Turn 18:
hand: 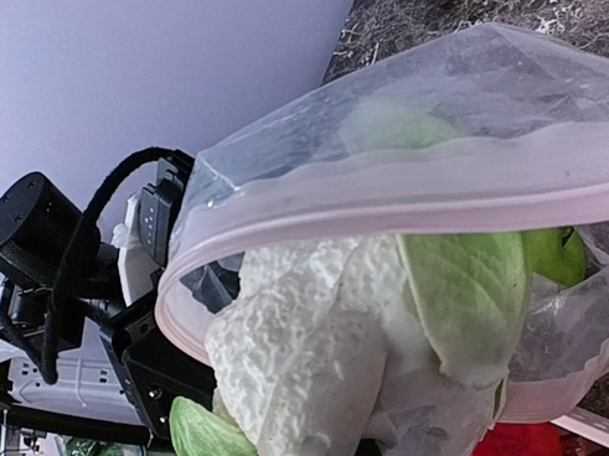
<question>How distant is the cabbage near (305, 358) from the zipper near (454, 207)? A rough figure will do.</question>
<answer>About 4cm.</answer>
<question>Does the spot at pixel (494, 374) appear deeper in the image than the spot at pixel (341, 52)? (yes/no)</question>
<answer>no</answer>
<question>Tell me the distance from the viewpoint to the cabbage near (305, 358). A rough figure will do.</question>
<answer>Looks like 8cm.</answer>
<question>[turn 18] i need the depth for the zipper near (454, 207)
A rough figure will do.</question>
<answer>Around 8cm.</answer>
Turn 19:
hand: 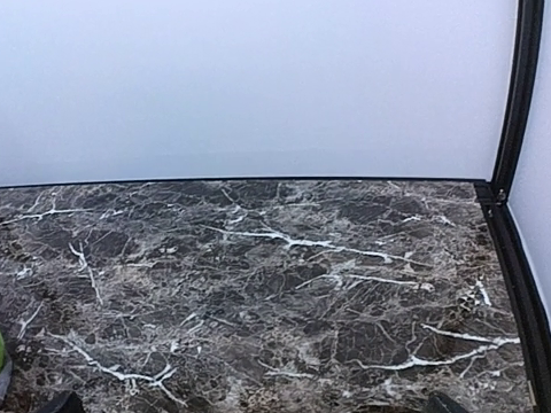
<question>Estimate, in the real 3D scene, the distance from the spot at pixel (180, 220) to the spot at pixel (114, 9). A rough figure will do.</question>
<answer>Best guess: 36cm.</answer>
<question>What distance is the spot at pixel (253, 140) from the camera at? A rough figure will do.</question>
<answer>About 65cm.</answer>
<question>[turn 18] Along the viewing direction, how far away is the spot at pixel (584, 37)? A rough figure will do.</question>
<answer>It's about 27cm away.</answer>
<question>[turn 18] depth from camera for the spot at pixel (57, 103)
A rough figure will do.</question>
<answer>54cm from the camera.</answer>
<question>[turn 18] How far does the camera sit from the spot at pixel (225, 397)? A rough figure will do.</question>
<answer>8cm.</answer>
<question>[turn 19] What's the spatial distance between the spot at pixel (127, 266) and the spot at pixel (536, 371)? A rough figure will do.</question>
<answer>Around 54cm.</answer>
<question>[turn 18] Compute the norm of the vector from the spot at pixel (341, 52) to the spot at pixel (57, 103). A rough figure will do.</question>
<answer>Just about 44cm.</answer>
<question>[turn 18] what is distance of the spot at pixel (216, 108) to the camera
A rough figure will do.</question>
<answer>Somewhere near 64cm.</answer>
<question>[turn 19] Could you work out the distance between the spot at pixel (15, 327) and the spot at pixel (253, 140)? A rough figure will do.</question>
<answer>approx 47cm</answer>
